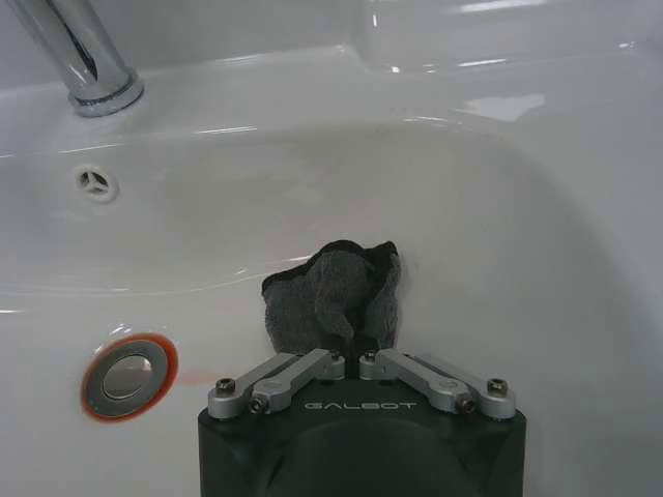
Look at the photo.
the point at (137, 297) distance from viewpoint (cm): 30.9
distance camera to the point at (394, 35) (cm): 28.6
line length the point at (137, 297) to the point at (394, 35) (cm): 27.0
